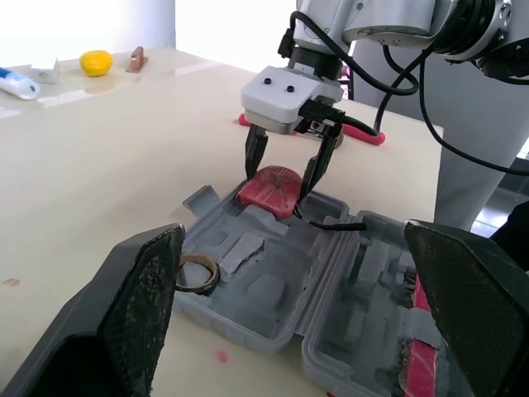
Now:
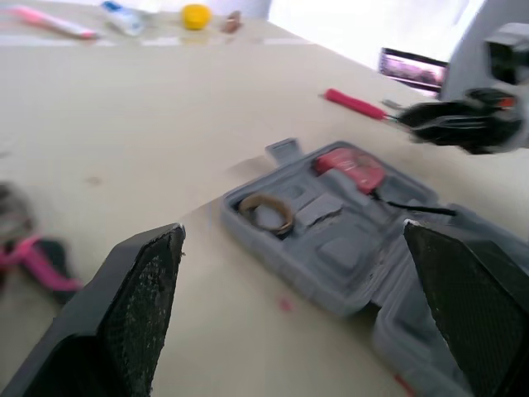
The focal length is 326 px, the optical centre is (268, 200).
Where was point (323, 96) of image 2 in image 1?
[237, 122]
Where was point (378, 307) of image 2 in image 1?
[302, 336]
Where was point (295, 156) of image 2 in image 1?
[212, 203]
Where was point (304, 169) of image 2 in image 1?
[224, 210]
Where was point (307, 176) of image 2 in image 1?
[228, 217]
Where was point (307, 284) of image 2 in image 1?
[237, 332]
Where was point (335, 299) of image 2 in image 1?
[264, 341]
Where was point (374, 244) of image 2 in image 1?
[296, 271]
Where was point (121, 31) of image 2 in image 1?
[18, 96]
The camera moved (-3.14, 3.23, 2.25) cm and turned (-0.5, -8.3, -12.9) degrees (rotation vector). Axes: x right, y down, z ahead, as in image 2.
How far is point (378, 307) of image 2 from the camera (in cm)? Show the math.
Match in image 1: (302, 336)
Lens distortion: small
Without the rotation = (302, 336) rotated by (0.5, 8.3, 12.9) degrees = (318, 345)
Parallax in x = 318 - 378 = -60 px
Pixels from centre = 318 - 268 = 50 px
Depth = (focal length * move right - pixels from centre * move ahead) / parallax = (326 * (-3.14) - 50 * 2.25) / (-60) = (-1023.64 - 112.5) / (-60) = -1136.14 / (-60) = 18.9 cm
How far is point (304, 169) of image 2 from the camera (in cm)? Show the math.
Match in image 1: (224, 210)
Lens distortion: small
Without the rotation = (224, 210) rotated by (0.5, 8.3, 12.9) degrees = (270, 202)
Parallax in x = 270 - 304 = -34 px
Pixels from centre = 270 - 268 = 2 px
Depth = (focal length * move right - pixels from centre * move ahead) / parallax = (326 * (-3.14) - 2 * 2.25) / (-34) = (-1023.64 - 4.5) / (-34) = -1028.14 / (-34) = 30.2 cm
